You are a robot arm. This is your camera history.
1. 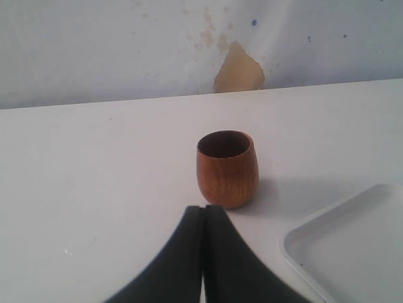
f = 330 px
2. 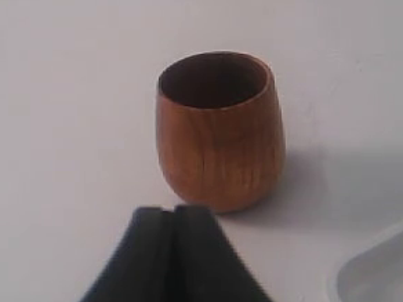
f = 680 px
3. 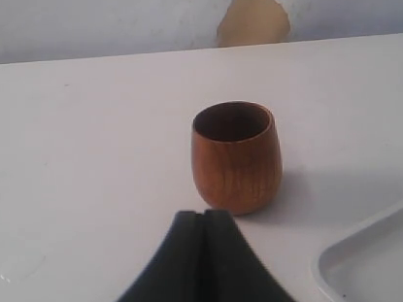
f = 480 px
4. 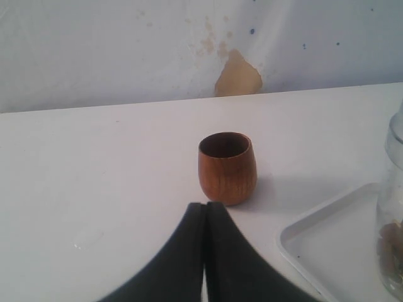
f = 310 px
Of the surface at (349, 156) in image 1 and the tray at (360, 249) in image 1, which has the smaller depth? The tray at (360, 249) in image 1.
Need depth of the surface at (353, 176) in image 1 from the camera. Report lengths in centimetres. 42.5cm.
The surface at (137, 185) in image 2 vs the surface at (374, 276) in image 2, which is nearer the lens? The surface at (374, 276) in image 2.
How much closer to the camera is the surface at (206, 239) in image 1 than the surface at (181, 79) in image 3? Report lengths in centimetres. 53.9cm.
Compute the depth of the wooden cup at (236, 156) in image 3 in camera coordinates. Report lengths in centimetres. 36.2cm.
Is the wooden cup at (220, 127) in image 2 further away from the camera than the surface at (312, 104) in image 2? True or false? False.
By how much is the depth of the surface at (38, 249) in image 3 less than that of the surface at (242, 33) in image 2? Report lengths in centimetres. 18.8cm.
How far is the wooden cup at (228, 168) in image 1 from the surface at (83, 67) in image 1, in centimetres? 51.3cm.
